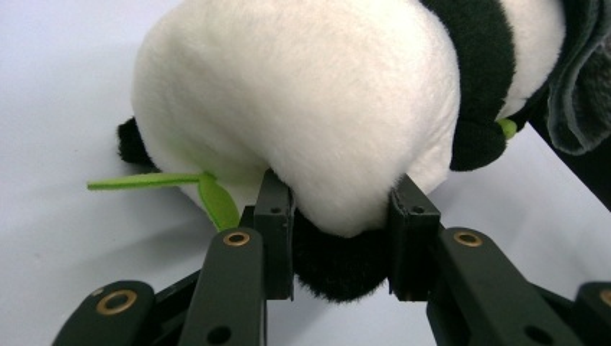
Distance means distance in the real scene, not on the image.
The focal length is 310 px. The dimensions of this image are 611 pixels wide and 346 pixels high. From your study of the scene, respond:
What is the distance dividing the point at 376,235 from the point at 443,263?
0.082 ft

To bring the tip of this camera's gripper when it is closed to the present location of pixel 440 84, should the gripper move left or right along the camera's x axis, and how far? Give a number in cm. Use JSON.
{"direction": "right", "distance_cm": 3.8}

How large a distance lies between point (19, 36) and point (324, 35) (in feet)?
0.537

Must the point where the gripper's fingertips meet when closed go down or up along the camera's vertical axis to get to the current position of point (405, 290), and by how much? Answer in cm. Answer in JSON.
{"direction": "down", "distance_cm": 2.3}

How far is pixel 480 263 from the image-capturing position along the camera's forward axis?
0.062 m

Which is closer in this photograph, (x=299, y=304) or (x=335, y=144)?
(x=335, y=144)

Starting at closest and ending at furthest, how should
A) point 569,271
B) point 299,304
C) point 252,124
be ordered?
1. point 252,124
2. point 299,304
3. point 569,271

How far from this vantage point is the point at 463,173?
0.297 metres

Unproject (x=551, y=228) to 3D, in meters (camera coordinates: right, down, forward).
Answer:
(0.261, 0.059, 0.329)

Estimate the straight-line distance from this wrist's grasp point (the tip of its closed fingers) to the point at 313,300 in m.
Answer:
0.077

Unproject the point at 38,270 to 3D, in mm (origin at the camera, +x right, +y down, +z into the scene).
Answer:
(-101, 37, 117)

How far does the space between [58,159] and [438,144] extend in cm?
15.8

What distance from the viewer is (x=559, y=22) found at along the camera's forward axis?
0.146 meters

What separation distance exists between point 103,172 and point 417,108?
0.457 ft

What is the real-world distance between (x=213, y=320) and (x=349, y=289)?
0.156 ft

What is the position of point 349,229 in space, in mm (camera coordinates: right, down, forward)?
(12, 16, 90)

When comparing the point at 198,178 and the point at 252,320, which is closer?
the point at 252,320

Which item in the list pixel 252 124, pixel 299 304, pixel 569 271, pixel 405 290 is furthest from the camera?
pixel 569 271

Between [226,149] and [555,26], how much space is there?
0.524 ft

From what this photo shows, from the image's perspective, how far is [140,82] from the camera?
0.106 m

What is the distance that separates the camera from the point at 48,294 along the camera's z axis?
0.115 meters

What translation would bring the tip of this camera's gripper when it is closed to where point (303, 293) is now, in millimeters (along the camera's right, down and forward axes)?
(-11, 55, 49)

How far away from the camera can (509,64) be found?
0.135 meters

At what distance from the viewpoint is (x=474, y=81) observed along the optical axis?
13.5 cm

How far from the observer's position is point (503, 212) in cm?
29.8

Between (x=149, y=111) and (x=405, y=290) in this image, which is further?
(x=149, y=111)

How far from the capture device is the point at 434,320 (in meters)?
0.074
